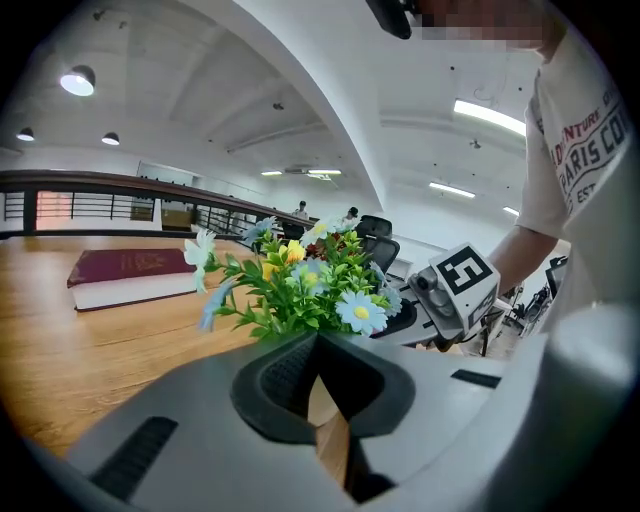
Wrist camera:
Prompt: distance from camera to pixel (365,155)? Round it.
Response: 217 cm

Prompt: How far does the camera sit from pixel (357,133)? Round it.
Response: 172 cm

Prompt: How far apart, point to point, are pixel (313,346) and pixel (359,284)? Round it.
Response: 6 cm

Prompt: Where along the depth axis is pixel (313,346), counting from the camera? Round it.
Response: 9 cm

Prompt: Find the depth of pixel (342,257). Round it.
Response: 13 cm

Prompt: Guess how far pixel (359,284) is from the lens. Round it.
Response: 12 cm

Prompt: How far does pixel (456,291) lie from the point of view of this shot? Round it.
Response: 13 cm

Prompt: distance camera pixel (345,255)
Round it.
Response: 13 cm

